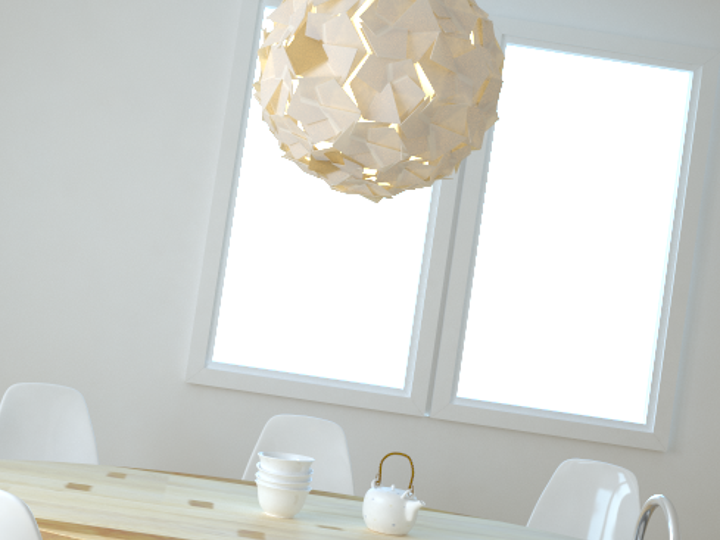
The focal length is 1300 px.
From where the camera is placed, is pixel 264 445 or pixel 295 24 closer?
pixel 295 24

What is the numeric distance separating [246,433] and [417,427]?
66 cm

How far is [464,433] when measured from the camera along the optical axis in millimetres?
5113

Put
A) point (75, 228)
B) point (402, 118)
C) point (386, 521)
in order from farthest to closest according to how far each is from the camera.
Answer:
point (75, 228)
point (386, 521)
point (402, 118)

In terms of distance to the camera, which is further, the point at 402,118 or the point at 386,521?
the point at 386,521

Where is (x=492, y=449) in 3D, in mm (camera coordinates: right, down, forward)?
(510, 695, 5123)

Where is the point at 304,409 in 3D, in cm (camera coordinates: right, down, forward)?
(-22, 54, 505)

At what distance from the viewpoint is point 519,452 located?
5.13 meters

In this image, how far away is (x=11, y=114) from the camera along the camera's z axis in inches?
195

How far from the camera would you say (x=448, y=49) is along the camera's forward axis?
122 inches

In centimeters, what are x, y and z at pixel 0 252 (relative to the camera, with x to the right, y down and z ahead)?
(-138, -7, 494)

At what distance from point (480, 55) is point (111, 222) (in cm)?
224

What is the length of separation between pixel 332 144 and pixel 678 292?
2.44 meters

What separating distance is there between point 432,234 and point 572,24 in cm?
100

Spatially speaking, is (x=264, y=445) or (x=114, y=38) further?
(x=114, y=38)

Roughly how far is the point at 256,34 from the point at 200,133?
0.44 metres

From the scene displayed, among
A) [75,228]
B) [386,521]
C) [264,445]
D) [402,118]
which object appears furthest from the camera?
[75,228]

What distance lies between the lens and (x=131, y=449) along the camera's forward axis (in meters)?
4.99

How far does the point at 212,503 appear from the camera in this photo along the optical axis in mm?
3484

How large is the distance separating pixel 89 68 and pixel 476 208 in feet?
5.23

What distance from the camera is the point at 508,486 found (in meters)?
5.13

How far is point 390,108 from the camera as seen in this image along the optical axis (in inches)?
121

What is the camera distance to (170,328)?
16.4 ft
